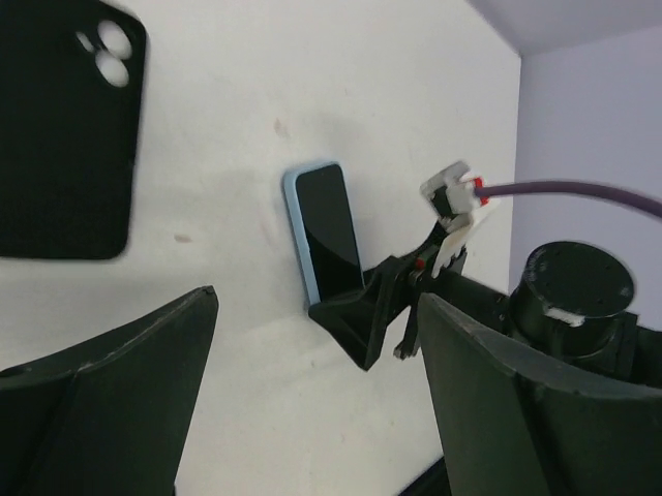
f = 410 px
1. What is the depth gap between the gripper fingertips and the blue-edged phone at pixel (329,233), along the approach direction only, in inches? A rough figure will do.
7
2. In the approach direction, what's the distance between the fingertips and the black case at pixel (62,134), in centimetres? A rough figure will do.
11
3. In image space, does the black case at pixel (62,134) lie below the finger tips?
no
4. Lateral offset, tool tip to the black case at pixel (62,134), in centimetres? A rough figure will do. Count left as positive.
14
